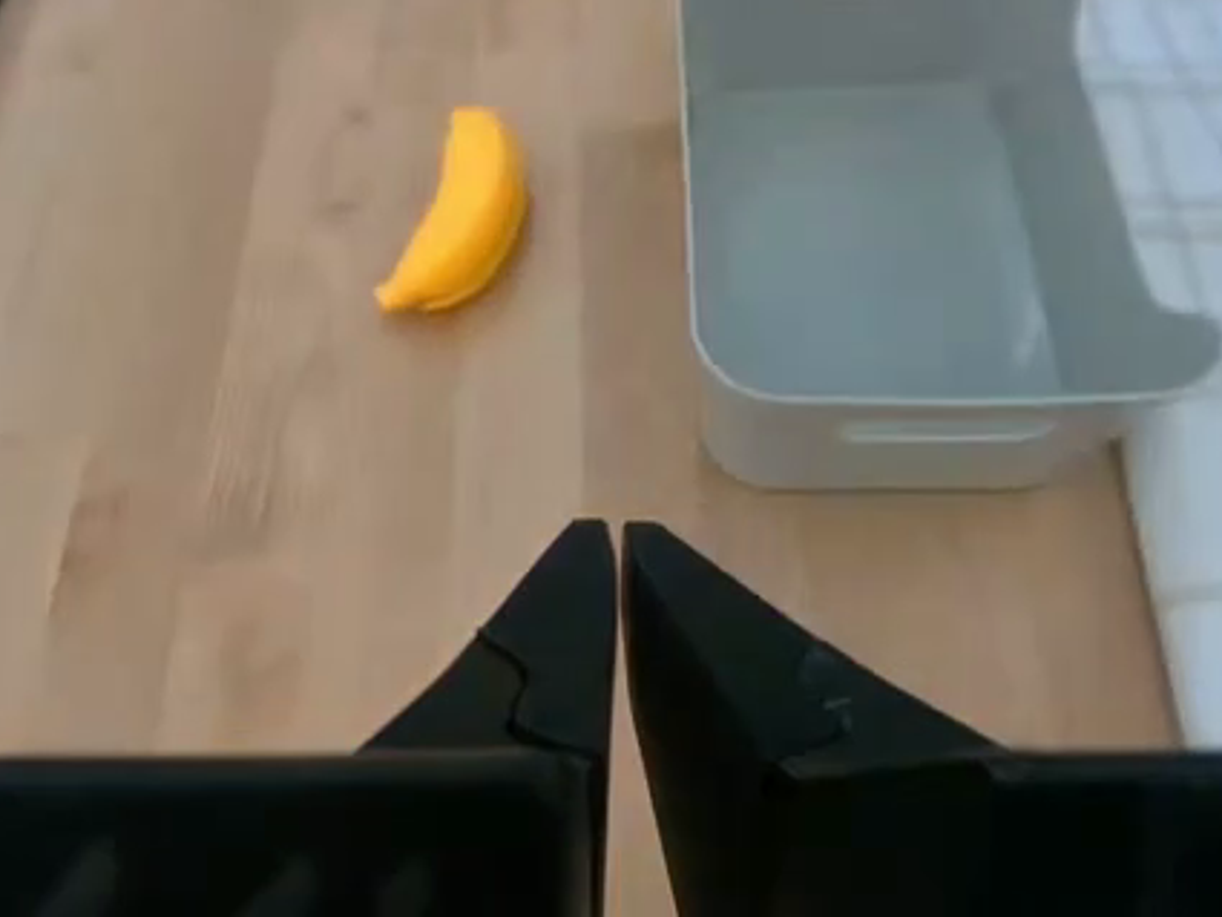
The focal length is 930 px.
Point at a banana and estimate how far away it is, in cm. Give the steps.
Pixel: (461, 242)
Edge pixels: (426, 308), (504, 129)
Size in the image = √((504 - 426)² + (308 - 129)²) = 195 px
Physical size ≈ 7.7 cm
Distance from the camera = focal length × physical size / size in the image = 930 × 7.7 / 195 = 36.7 cm
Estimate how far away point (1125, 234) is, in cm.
29.7
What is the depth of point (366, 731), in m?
0.29
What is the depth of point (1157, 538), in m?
0.28
